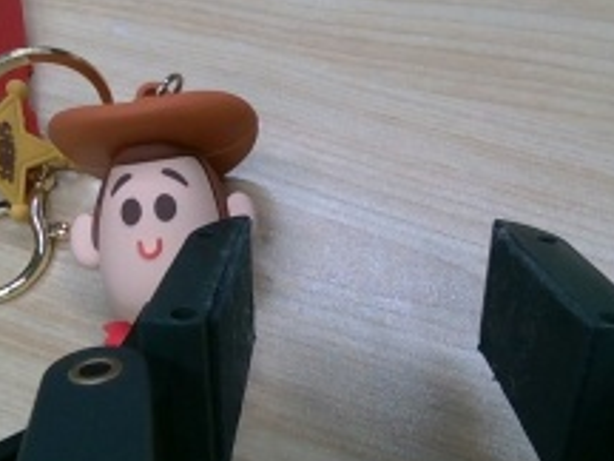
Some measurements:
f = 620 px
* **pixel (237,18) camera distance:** 17 cm
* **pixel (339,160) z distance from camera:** 14 cm
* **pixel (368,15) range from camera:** 17 cm
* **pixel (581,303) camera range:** 7 cm
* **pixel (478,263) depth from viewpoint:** 13 cm
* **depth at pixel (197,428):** 7 cm
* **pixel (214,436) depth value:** 7 cm
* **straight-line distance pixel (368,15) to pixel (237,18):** 4 cm
